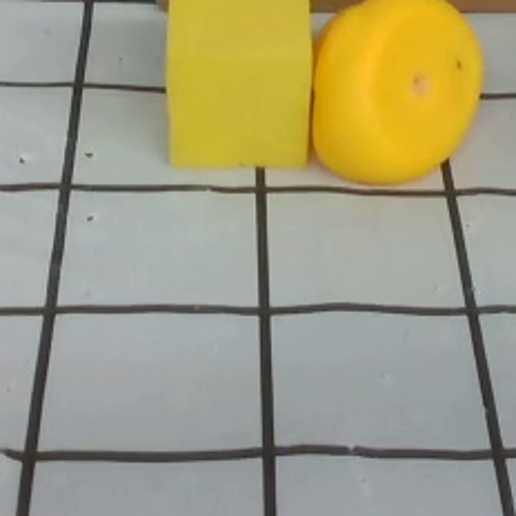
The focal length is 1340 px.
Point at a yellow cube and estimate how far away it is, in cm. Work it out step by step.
Location: (239, 32)
Endpoints: (167, 71), (312, 71)
Apparent size = 312 - 167 = 145 px
Actual size: about 3.5 cm
Distance from the camera = focal length * actual size / apparent size = 1340 * 3.5 / 145 = 32.3 cm
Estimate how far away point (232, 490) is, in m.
0.273
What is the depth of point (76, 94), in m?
0.365
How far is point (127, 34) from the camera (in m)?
0.388
